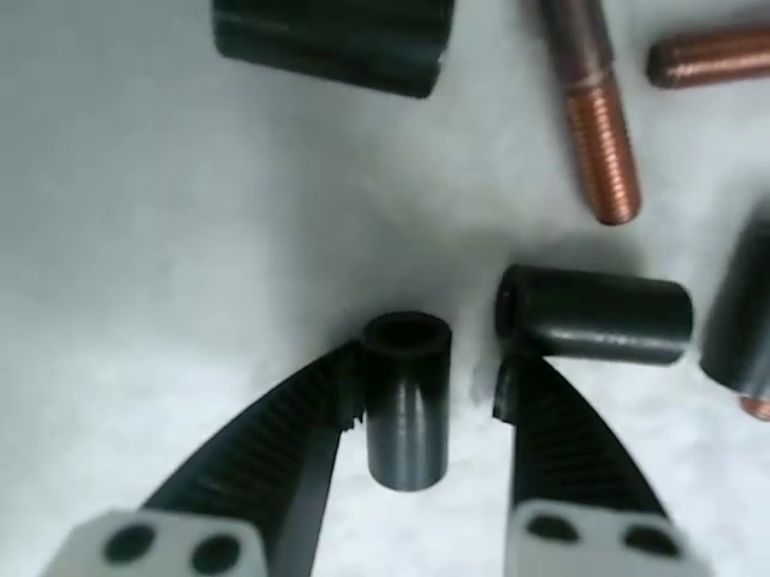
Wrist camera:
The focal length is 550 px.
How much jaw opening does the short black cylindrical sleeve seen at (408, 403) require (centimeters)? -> approx. 1.6 centimeters
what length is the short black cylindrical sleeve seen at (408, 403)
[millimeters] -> approx. 37 millimeters
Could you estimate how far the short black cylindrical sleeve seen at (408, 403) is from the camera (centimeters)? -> approx. 10.3 centimeters
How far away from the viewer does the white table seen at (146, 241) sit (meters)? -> approx. 0.097 meters
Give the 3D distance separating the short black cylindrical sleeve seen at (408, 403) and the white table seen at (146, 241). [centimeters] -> approx. 5.6 centimeters
